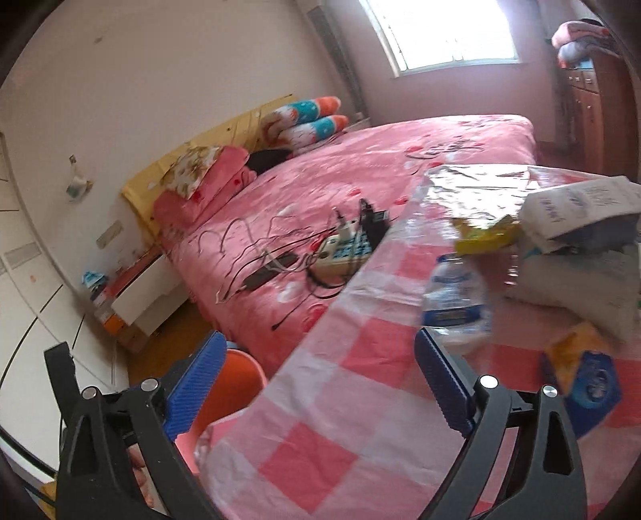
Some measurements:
Need the farther of the surface at <328, 135> and the surface at <460, 232> from the camera.
Answer: surface at <328, 135>
The surface at <338, 89> — depth? I need it in metres. Leave out the unit.
Answer: 2.44
Find the depth of the surface at <222, 94>. I need it in metres. Leave out the unit.
Answer: 1.71
Identify whichever of the surface at <482, 91> and the surface at <265, 59> lies farther from the camera.
Answer: surface at <265, 59>
If you stretched a string from the surface at <482, 91> straight to the surface at <369, 95>, how long would it be? I need it in metres. Leave out the unit.
Answer: 1.33
Quick one: depth of the surface at <369, 95>? I need it in metres. Leave out the unit.
Answer: 2.39
Between the surface at <328, 135> and the surface at <222, 94>, how far is it? I need it in metres. Leave out the unit.
Answer: 1.07
